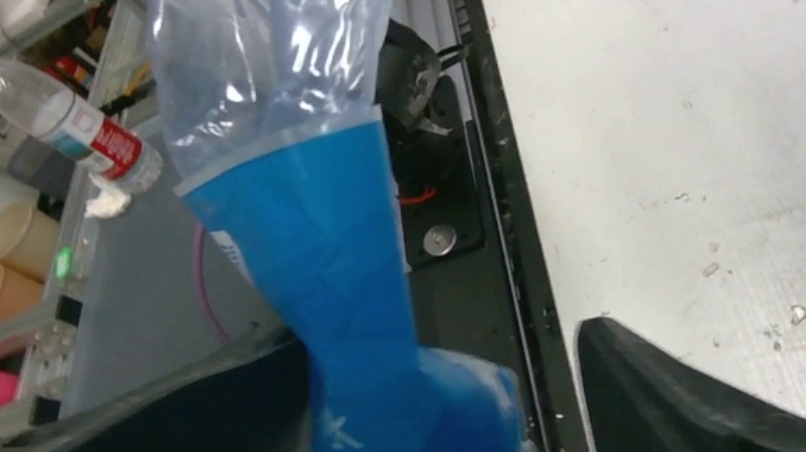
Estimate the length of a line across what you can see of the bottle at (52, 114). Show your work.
True size ~ 6.2 cm
Edges: (39, 137), (69, 88)
Size in pixels = sqrt((69 - 39)**2 + (137 - 88)**2) = 57 px
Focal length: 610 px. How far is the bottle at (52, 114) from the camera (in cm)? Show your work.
Depth = focal length * true size / size in pixels = 610 * 6.2 / 57 = 66.4 cm
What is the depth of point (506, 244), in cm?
48.9
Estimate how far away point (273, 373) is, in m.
0.104
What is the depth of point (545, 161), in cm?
50.7
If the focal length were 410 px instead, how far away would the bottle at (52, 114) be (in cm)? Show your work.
Depth = focal length * true size / size in pixels = 410 * 6.2 / 57 = 44.6 cm
